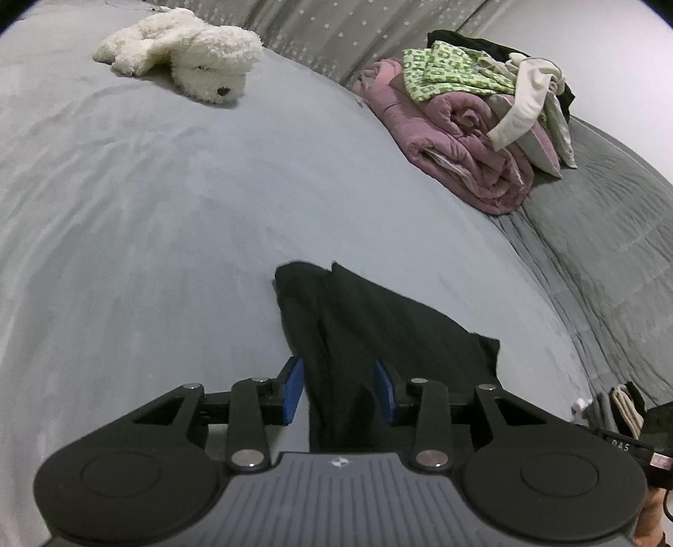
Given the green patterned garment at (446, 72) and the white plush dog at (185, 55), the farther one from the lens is the green patterned garment.
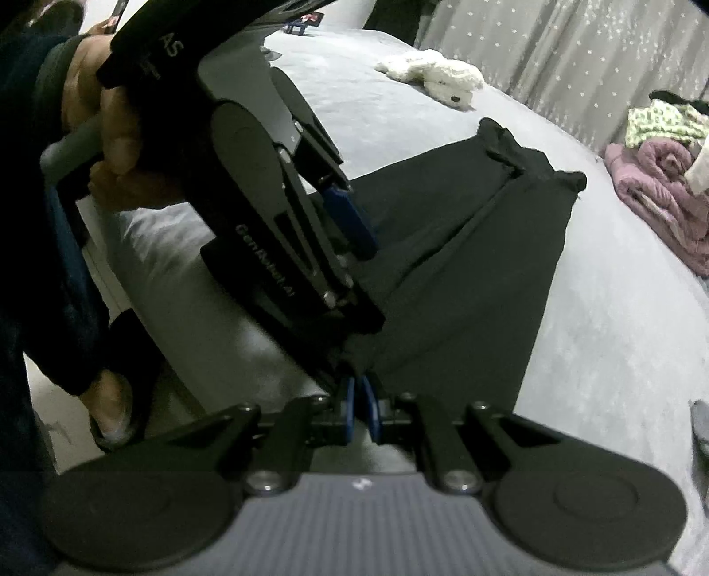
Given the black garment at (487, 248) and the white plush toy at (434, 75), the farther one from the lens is the white plush toy.
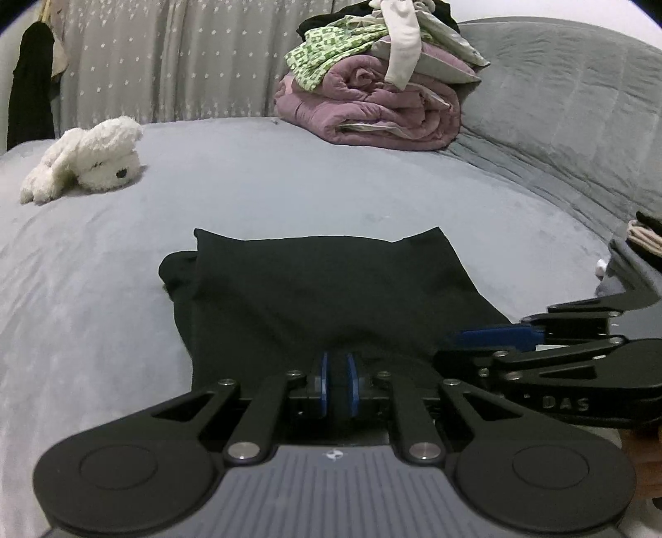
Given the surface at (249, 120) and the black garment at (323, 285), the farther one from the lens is the surface at (249, 120).
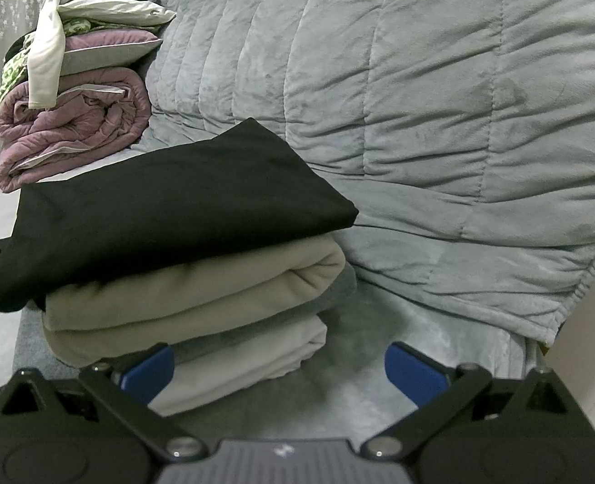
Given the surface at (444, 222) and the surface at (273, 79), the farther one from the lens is the surface at (273, 79).
